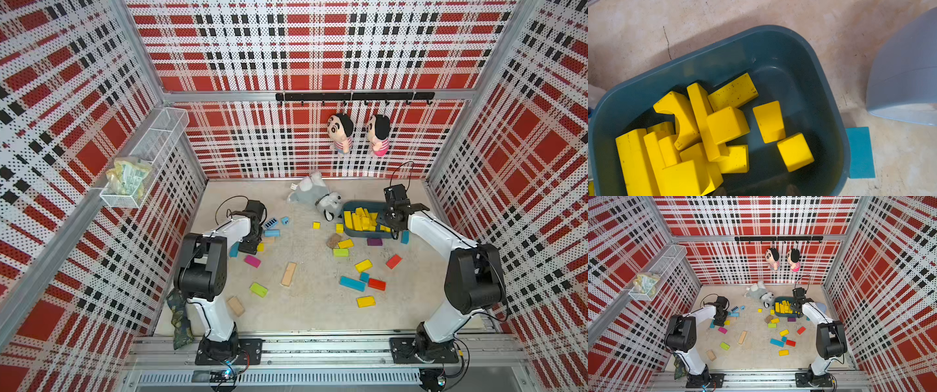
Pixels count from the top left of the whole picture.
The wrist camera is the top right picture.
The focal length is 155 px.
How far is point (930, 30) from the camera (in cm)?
11.4
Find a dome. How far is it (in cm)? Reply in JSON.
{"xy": [924, 72], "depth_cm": 11.1}
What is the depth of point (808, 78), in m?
0.16
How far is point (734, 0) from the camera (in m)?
0.23
